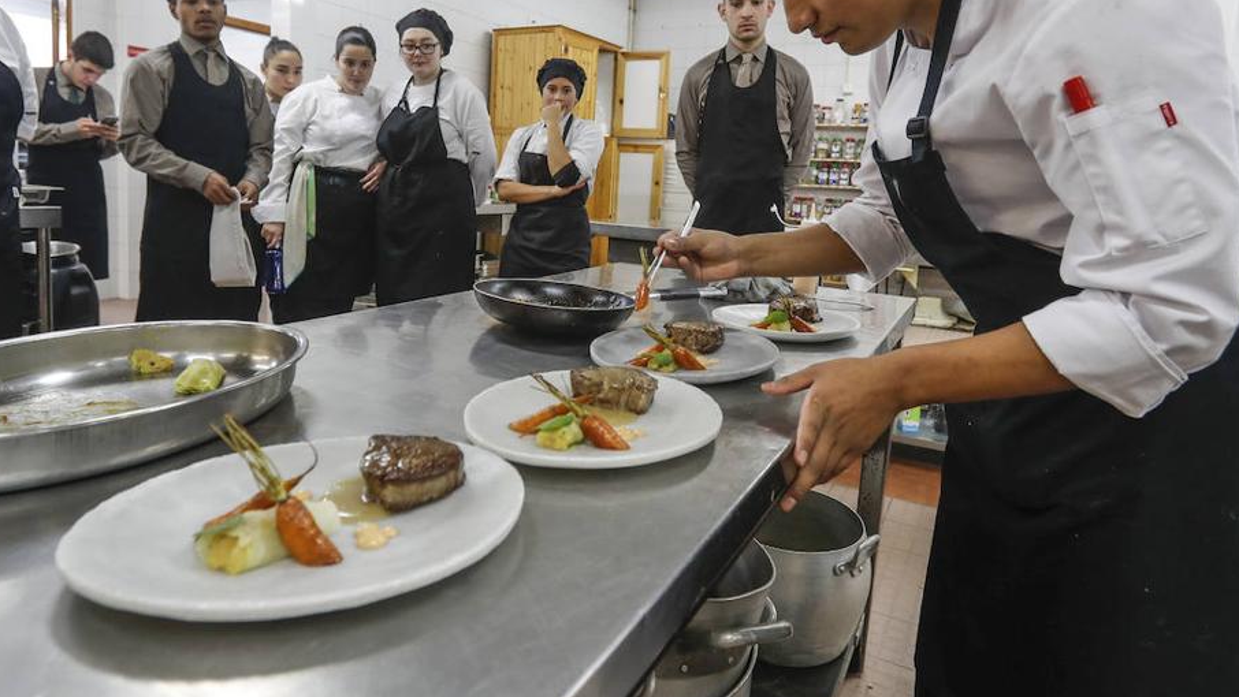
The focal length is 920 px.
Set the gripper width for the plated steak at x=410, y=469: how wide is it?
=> 6.9 cm.
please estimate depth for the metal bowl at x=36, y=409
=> 81.8 cm.
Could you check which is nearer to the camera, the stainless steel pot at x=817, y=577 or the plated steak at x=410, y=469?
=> The plated steak.
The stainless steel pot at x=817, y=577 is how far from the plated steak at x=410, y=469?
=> 79.9 cm.
